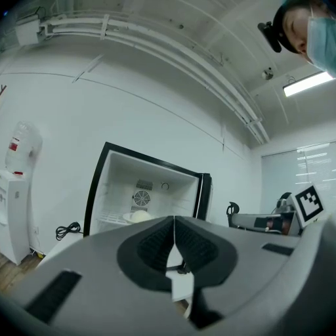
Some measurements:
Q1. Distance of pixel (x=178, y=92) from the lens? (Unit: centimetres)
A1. approx. 136.4 cm

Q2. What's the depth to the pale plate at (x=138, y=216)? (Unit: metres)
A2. approx. 0.375 m

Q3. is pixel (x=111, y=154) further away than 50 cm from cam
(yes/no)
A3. no

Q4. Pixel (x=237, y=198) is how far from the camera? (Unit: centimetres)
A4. approx. 159.1 cm

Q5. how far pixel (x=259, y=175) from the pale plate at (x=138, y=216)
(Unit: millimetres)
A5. approx. 2757 mm

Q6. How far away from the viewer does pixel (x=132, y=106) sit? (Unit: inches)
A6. approx. 40.3 in

